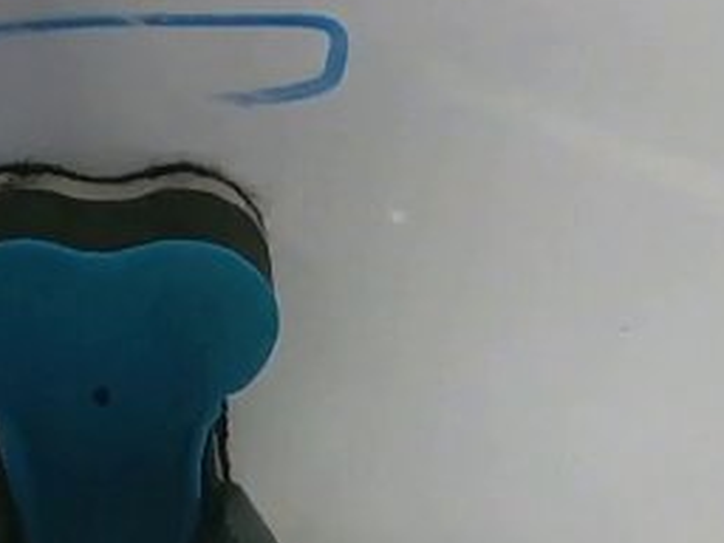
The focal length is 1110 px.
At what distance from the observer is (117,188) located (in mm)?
130

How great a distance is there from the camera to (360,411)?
155mm

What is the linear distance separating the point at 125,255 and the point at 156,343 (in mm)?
10

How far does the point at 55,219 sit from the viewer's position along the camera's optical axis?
4.58 inches

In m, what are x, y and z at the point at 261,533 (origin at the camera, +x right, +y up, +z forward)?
(-0.011, -0.029, 0.121)

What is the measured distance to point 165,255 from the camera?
0.113 meters

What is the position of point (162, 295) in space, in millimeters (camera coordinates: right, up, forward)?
(-21, -2, 114)

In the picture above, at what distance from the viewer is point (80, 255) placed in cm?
11.2

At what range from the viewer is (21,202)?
0.395 ft

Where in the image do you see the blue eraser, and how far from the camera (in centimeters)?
(103, 349), 11.4 centimeters

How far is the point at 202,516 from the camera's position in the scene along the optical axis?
13.2 centimetres

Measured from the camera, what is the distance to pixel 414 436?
0.158 meters

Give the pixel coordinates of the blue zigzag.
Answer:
(55, 29)
